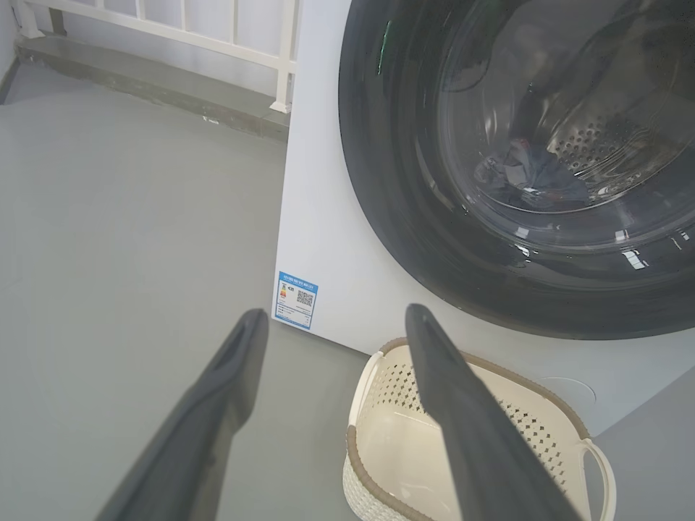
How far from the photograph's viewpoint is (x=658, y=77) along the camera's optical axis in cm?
33.0

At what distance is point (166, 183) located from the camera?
93.6cm

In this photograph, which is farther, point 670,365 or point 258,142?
point 258,142

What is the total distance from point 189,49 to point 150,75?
168 millimetres

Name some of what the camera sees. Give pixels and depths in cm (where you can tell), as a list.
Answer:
- low step (163, 89): 124.9 cm
- blue label sticker (296, 299): 57.6 cm
- washing machine door (391, 218): 41.5 cm
- clothes (535, 177)
- basket (391, 449): 51.0 cm

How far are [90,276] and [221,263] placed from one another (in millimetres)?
233

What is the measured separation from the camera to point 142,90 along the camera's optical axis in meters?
1.27

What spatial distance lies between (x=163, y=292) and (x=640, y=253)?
71.0 cm

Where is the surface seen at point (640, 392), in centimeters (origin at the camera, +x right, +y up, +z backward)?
(42.2, -19.0, -48.3)

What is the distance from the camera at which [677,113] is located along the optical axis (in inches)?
13.22

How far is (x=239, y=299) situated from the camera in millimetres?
669

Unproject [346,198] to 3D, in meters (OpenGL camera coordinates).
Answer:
(-0.001, 0.077, -0.450)

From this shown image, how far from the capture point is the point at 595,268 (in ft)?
1.28

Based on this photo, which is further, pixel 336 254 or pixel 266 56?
pixel 266 56

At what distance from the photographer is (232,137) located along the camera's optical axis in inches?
49.29

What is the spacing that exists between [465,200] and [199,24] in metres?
1.21

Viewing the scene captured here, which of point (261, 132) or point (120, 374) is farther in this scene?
point (261, 132)

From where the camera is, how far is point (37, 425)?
424mm
